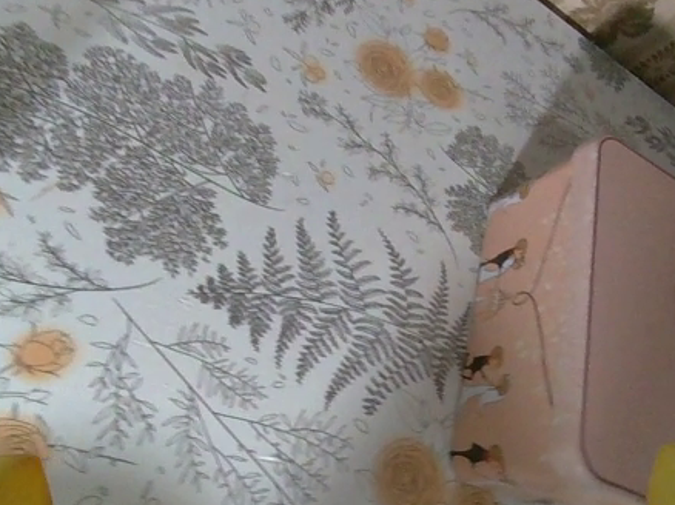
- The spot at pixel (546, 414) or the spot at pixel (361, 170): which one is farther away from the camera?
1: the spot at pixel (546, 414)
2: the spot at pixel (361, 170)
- 2
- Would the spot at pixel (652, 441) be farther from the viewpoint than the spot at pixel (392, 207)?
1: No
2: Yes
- 1
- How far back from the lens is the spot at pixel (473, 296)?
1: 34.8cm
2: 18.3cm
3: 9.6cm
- 1
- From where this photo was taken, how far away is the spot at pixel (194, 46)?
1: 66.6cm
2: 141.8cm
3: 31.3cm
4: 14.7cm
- 3
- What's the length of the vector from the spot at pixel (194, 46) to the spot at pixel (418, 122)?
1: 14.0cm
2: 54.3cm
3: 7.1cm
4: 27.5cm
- 1
